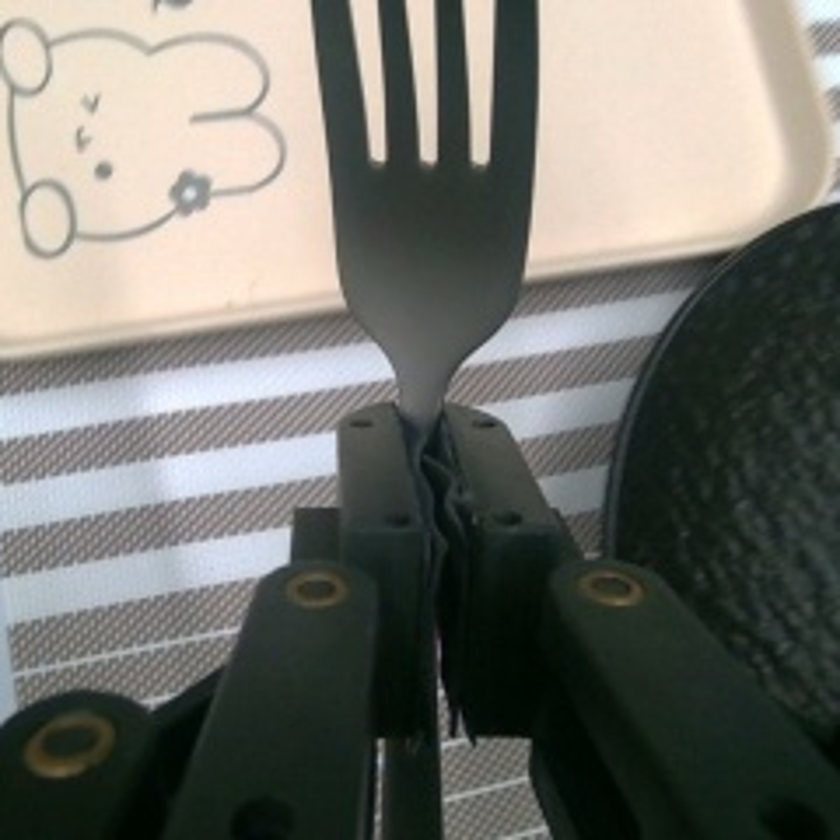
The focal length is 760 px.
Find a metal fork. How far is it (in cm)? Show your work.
Pixel: (428, 218)
Endpoints: (337, 222), (526, 222)
Apparent size = 526 - 337 = 189 px
Actual size ≈ 2.4 cm
Distance = focal length × actual size / apparent size = 760 × 2.4 / 189 = 9.7 cm
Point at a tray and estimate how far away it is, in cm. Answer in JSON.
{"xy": [89, 176], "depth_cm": 20.2}
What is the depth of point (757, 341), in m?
0.204
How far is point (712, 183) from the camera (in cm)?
22.6
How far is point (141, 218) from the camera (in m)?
0.202
